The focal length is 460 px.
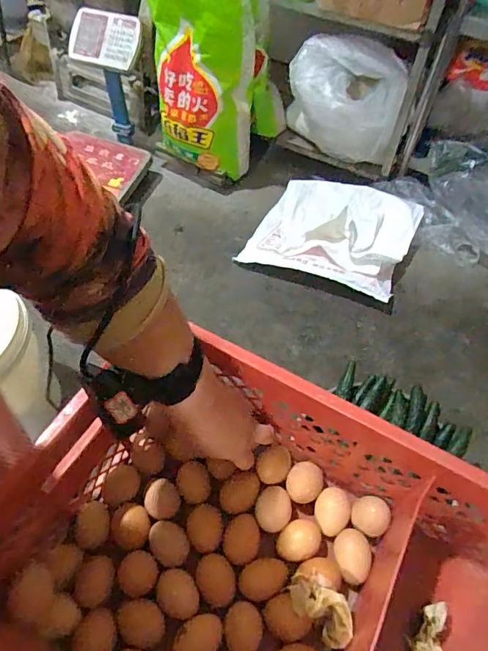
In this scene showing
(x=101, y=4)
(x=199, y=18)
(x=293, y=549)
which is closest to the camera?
(x=293, y=549)

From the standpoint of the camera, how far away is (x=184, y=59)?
54.25 inches

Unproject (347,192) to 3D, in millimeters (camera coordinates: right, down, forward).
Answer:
(366, -469, 1631)

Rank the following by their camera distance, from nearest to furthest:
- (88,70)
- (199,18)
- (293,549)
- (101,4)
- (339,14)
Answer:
(293,549) < (199,18) < (339,14) < (101,4) < (88,70)

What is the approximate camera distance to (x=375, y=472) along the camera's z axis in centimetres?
49.5

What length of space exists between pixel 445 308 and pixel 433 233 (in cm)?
27.7

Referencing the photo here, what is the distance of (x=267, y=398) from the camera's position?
50.0 centimetres

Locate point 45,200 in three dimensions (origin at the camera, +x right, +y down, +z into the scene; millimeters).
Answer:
(-111, -70, 258)

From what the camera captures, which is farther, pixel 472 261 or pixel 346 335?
pixel 472 261

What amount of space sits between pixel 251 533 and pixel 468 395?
0.959 meters

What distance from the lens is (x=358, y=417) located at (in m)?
0.440

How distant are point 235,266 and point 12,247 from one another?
1279 millimetres

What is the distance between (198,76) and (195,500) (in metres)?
1.270

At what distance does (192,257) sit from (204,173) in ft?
1.267

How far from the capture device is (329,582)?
1.580 ft

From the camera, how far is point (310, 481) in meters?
0.552

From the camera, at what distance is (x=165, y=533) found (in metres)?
0.520

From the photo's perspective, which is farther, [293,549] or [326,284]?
[326,284]

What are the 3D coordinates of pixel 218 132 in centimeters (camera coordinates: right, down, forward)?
(-8.8, -66.5, 158.7)

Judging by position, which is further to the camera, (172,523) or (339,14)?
(339,14)

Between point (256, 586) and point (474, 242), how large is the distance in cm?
142.5

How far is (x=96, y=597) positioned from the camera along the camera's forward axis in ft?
1.602

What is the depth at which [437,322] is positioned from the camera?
146.5 centimetres
